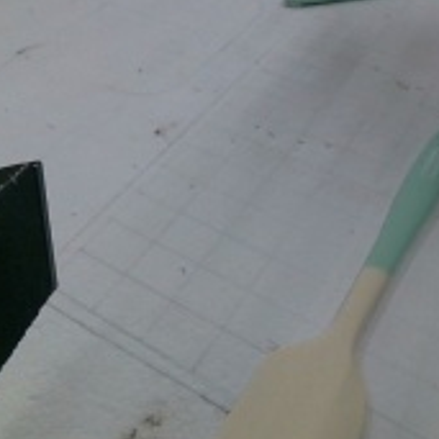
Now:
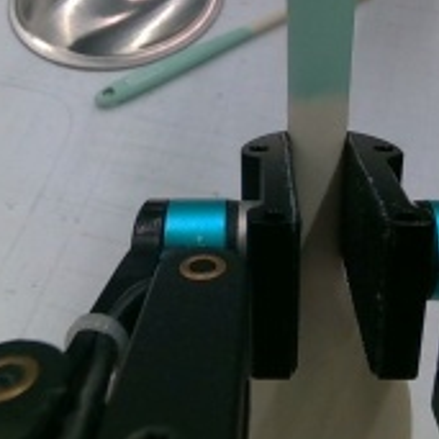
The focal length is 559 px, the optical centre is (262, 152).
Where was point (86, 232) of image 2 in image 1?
[263, 69]
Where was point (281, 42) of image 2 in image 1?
out of view
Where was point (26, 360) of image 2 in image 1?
on the gripper
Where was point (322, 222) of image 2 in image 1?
out of view
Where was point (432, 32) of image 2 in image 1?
out of view
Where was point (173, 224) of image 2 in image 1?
on the gripper
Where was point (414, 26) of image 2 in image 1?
out of view
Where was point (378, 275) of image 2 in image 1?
on the gripper
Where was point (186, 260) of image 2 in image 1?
on the gripper
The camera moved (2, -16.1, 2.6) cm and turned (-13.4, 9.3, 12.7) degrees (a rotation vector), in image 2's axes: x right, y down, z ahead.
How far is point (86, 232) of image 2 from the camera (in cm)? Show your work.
In image 1: (263, 69)
Lens distortion: small
Corrected for the turn = (263, 69) rotated by (13.4, -9.3, -12.7) degrees = (134, -61)
Shift in y = -61 − 232 = -293 px
Pixels from centre = -61 − 152 = -213 px
Depth = (focal length × move down − pixels from centre × move ahead) / shift = (559 × (-16.1) − (-213) × 2.6) / (-293) = (-8999.9 − (-553.8)) / (-293) = -8446.1 / (-293) = 28.8 cm
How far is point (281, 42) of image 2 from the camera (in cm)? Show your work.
In image 1: out of view, so can't triangulate
Estimated depth ≈ 36.8 cm
